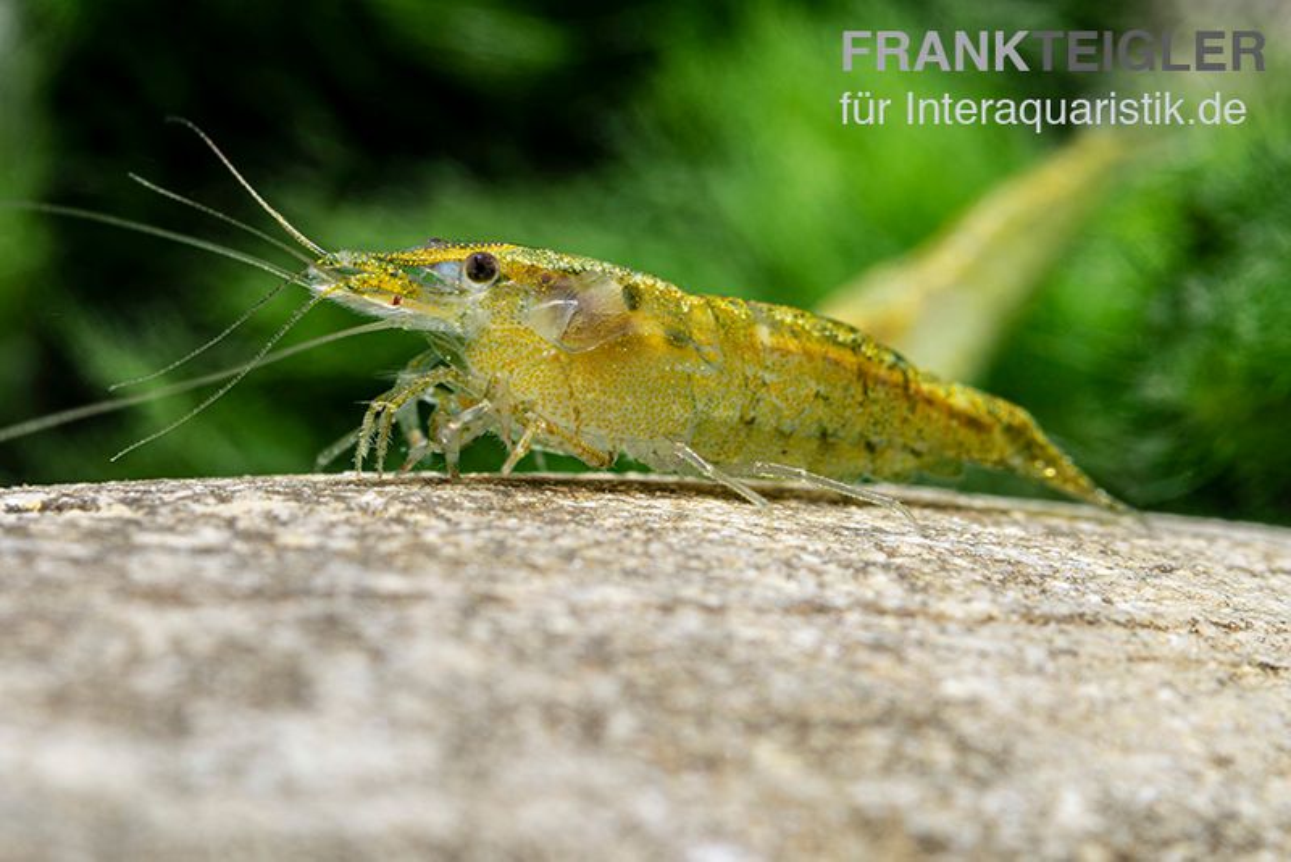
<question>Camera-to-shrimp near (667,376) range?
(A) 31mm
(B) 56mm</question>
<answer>B</answer>
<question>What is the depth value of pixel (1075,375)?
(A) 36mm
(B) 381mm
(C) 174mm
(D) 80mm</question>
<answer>D</answer>
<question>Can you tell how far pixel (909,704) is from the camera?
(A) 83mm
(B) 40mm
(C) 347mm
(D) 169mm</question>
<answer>B</answer>
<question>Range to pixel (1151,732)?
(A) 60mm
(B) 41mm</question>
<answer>B</answer>
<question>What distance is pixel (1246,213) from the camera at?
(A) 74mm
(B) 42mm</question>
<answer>A</answer>
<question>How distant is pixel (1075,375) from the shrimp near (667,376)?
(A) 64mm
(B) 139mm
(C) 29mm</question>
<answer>C</answer>
